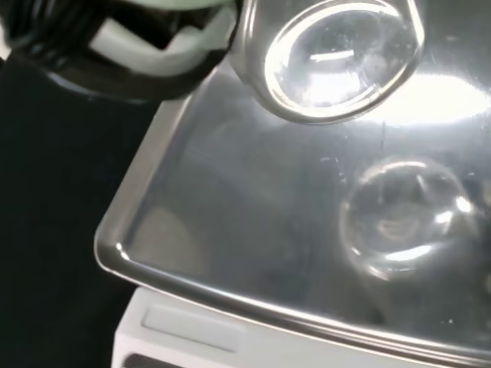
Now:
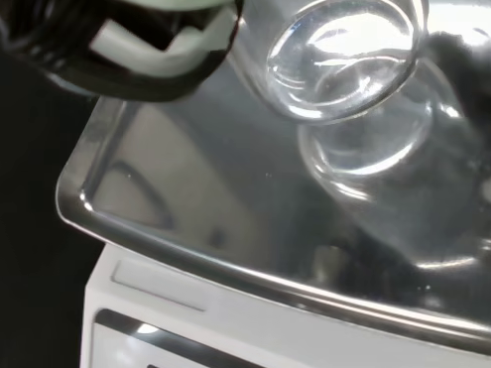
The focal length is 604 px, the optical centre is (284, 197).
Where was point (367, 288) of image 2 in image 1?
[392, 322]
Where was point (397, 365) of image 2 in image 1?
out of view
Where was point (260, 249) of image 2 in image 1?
[290, 290]
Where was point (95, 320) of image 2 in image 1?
[125, 365]
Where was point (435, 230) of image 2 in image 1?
[452, 270]
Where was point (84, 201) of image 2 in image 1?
[121, 251]
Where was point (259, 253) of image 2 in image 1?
[290, 294]
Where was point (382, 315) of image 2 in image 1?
[408, 347]
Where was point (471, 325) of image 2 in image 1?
[490, 353]
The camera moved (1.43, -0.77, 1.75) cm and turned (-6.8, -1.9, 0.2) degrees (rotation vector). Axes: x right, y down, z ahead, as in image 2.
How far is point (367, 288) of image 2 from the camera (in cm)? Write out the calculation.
Match in image 1: (392, 322)
Lens distortion: small
Without the rotation = (392, 322) rotated by (6.8, 1.9, -0.2) degrees = (411, 249)
Shift in x = 411 - 367 = 44 px
Pixels from centre = 411 - 284 = 127 px
Depth = (focal length × move right - pixels from centre × move ahead) / shift = (604 × 1.43 - 127 × 1.75) / 44 = (863.72 - 222.25) / 44 = 641.47 / 44 = 14.6 cm
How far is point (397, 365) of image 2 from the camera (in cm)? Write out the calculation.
Match in image 1: out of view, so can't triangulate
Estimated depth ≈ 14.9 cm
